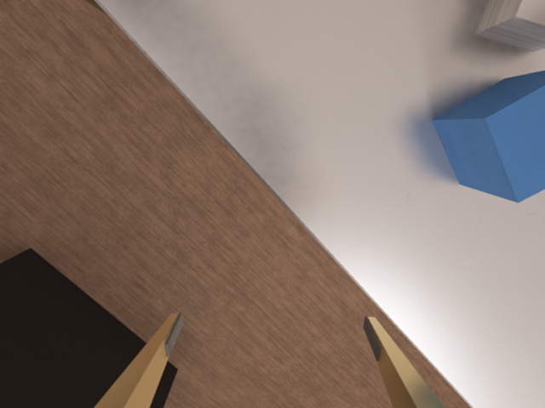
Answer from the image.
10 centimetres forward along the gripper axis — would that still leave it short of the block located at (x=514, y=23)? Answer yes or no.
no
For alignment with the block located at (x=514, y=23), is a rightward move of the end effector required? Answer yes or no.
yes
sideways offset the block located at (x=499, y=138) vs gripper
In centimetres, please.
11.1 to the right
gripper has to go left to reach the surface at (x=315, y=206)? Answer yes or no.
no
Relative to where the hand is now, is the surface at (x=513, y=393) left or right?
right
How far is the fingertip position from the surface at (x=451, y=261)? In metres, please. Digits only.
0.156
